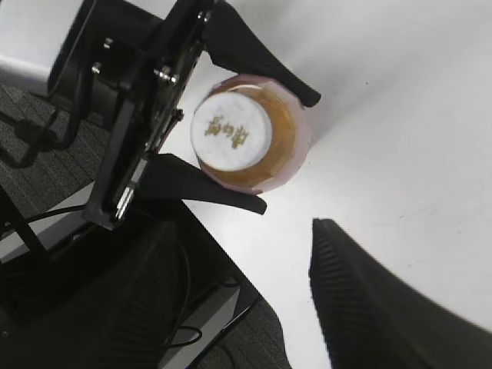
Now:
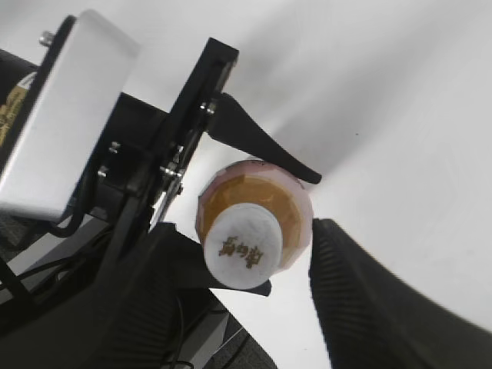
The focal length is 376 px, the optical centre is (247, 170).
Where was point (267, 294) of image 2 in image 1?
[261, 212]
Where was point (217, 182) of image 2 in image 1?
[212, 91]
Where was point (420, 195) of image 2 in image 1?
[431, 146]
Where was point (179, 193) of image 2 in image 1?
[179, 119]
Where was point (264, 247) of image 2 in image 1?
[250, 126]
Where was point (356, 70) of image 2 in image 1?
[369, 15]
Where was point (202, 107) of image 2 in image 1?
[199, 16]
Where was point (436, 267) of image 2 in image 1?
[446, 220]
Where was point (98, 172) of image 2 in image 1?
[92, 69]
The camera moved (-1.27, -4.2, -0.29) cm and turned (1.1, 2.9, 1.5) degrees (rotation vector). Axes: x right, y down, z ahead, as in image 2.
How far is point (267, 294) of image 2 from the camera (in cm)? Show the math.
In image 1: (261, 212)
Lens distortion: small
With the camera's turn undone = (261, 212) rotated by (-1.1, -2.9, -1.5) degrees = (243, 219)
Shift in y = 219 − 294 = -75 px
Pixels from centre = 219 − 170 = 49 px
Depth = (focal length × move down − pixels from centre × move ahead) / shift = (376 × (-4.2) − 49 × (-0.29)) / (-75) = (-1579.2 − (-14.21)) / (-75) = -1564.99 / (-75) = 20.9 cm
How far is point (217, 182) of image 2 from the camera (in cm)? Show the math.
In image 1: (212, 91)
Lens distortion: small
With the camera's turn undone = (212, 91) rotated by (-1.1, -2.9, -1.5) degrees = (191, 99)
Shift in y = 99 − 182 = -83 px
Pixels from centre = 99 − 170 = -71 px
Depth = (focal length × move down − pixels from centre × move ahead) / shift = (376 × (-4.2) − (-71) × (-0.29)) / (-83) = (-1579.2 − 20.59) / (-83) = -1599.79 / (-83) = 19.3 cm
